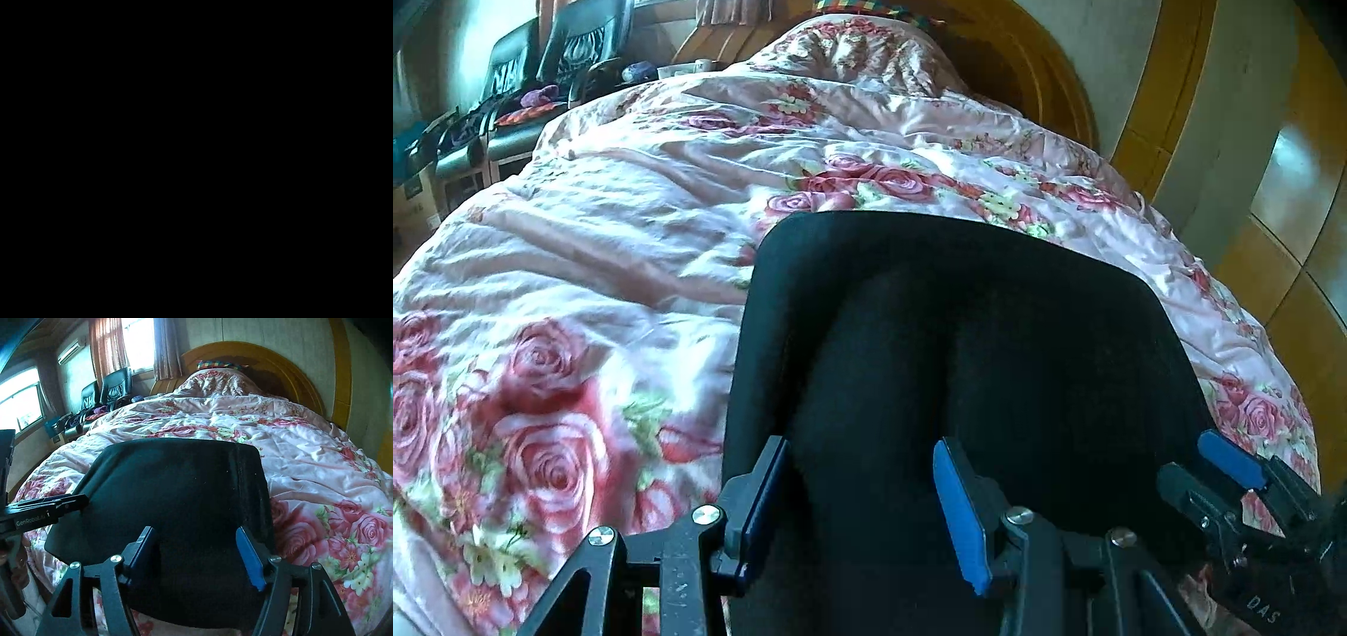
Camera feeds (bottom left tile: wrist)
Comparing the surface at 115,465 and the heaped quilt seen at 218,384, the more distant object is the heaped quilt seen at 218,384.
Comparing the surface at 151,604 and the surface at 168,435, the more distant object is the surface at 168,435.
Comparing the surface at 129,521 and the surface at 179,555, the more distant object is the surface at 129,521.
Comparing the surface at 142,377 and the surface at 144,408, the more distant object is the surface at 142,377.
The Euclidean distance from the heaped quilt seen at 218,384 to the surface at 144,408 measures 83.5 cm.
